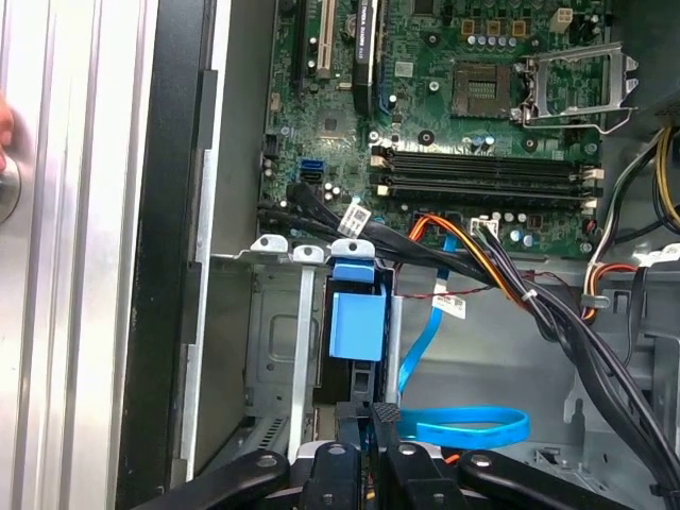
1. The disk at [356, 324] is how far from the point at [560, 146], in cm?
roughly 23.2 cm
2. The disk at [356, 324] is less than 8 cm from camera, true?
no
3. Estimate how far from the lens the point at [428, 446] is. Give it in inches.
roughly 4.8 in
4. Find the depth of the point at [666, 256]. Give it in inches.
roughly 8.9 in
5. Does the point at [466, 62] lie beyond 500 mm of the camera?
no
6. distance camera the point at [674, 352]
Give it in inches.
roughly 10.9 in
